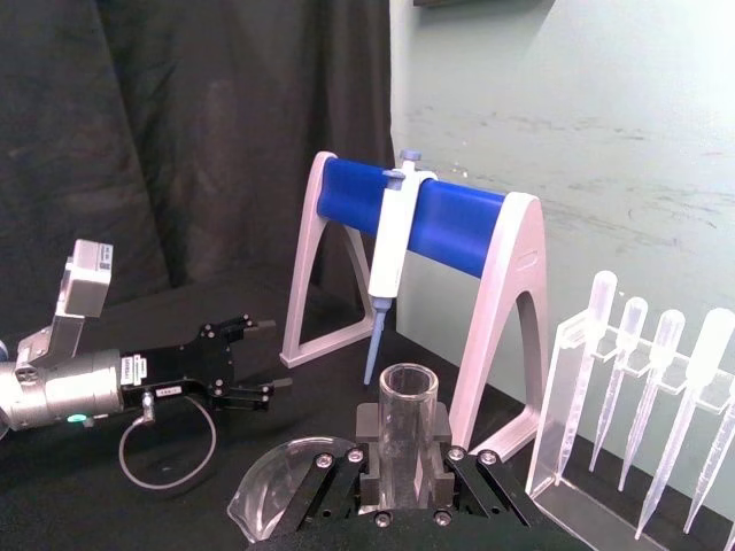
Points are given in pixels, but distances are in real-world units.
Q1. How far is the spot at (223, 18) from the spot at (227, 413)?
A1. 60.7 centimetres or so.

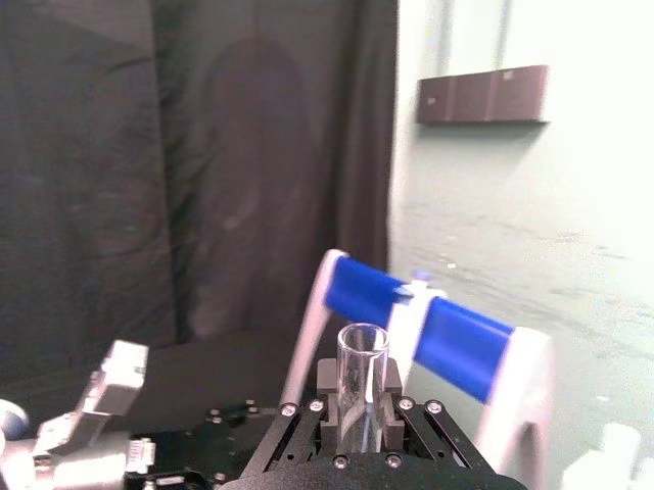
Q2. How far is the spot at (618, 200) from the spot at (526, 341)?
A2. 42.2 centimetres or so.

